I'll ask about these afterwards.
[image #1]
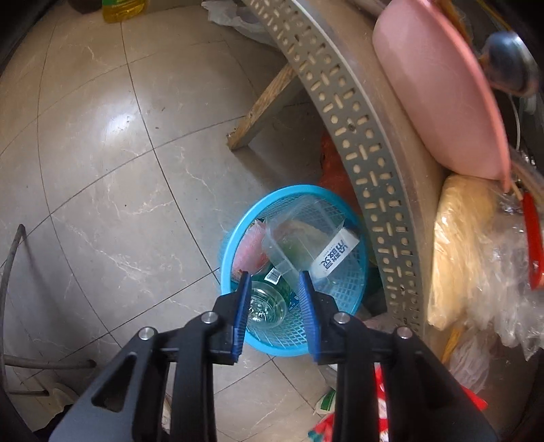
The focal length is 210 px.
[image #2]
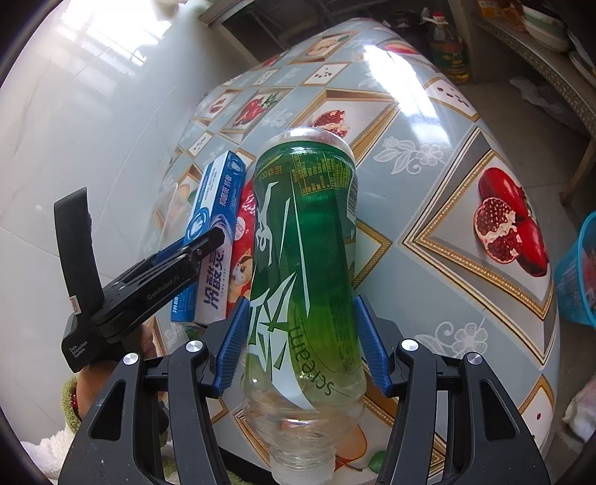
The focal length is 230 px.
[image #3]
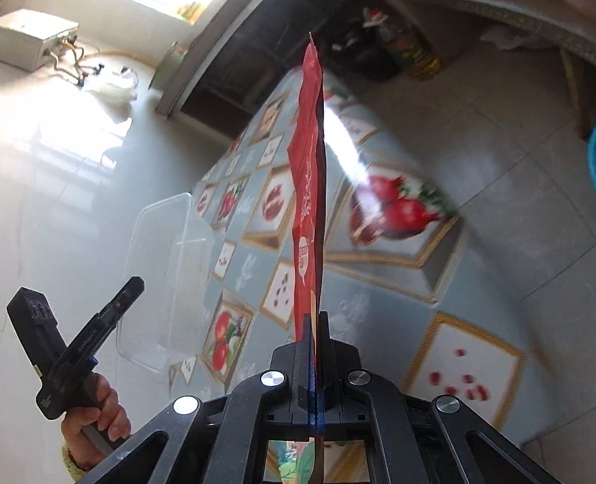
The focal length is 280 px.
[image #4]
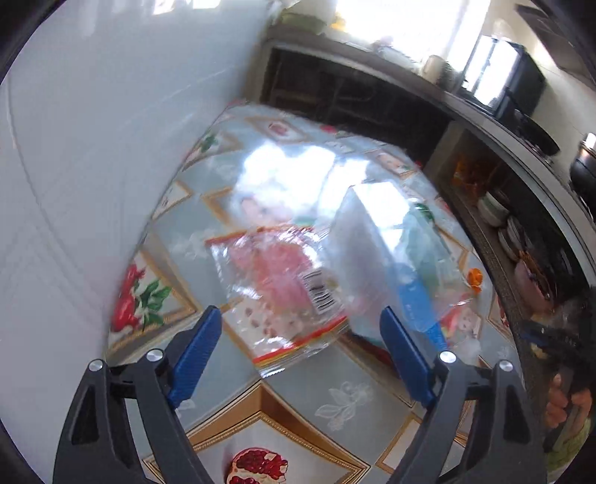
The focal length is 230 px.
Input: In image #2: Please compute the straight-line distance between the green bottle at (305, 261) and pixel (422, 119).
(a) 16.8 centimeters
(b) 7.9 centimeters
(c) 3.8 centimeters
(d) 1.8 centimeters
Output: a
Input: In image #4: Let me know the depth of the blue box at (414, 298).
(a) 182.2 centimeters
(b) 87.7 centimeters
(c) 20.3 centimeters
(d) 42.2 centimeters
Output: c
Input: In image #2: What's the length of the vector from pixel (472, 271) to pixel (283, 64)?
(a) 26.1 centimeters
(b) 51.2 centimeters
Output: b
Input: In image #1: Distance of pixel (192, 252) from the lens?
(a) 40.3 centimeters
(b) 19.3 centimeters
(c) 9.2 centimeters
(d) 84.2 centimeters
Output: a
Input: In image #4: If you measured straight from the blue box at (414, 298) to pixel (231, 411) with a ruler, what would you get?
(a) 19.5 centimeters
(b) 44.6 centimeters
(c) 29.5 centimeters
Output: a
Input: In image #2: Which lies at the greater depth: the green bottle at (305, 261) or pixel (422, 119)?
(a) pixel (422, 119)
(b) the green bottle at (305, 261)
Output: a
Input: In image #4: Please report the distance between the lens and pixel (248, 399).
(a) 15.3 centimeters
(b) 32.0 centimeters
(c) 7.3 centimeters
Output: a
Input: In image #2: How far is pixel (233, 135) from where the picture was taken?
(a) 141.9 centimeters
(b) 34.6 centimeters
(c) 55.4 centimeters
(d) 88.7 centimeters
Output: b
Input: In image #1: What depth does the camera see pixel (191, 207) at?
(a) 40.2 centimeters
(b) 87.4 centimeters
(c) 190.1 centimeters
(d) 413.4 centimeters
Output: a
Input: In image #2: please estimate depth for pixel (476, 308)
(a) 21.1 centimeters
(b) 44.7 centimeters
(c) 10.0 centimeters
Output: c
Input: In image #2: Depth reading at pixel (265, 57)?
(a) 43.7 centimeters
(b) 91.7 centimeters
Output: b
